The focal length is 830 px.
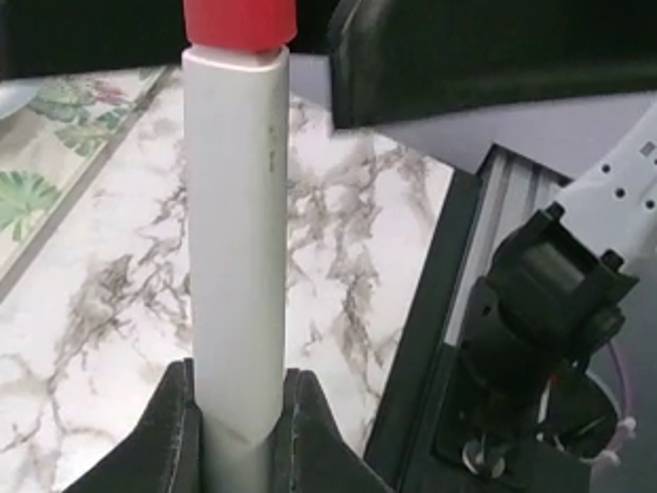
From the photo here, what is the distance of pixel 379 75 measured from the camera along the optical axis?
0.090 m

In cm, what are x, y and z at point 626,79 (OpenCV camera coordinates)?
(4.6, -2.5, 13.0)

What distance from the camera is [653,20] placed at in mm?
132

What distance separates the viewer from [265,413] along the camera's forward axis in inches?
4.40

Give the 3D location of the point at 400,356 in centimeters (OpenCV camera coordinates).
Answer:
(5.3, 8.2, 61.6)

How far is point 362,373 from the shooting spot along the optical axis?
59.1 cm

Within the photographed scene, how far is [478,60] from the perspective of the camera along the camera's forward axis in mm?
105

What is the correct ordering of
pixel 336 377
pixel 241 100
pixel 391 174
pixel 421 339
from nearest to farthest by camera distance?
pixel 241 100
pixel 336 377
pixel 421 339
pixel 391 174

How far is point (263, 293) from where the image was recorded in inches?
4.05

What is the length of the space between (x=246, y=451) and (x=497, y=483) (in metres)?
0.487

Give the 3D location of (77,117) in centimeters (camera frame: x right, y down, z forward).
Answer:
(-20.9, -10.7, 68.2)

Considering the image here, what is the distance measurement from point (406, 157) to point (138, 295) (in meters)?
0.337

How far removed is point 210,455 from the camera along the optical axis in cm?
9.8

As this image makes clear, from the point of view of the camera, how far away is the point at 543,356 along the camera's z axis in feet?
1.865

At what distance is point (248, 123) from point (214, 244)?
16mm

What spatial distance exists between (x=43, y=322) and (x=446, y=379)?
28.8cm

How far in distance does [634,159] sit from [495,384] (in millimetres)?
188

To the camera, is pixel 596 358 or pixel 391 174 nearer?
pixel 596 358

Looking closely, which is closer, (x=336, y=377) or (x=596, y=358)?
(x=336, y=377)

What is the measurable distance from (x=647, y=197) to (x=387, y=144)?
1.154 feet

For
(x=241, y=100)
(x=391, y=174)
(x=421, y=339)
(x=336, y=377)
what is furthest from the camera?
(x=391, y=174)

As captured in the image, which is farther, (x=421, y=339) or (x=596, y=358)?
(x=596, y=358)

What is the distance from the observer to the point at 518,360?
1.896ft
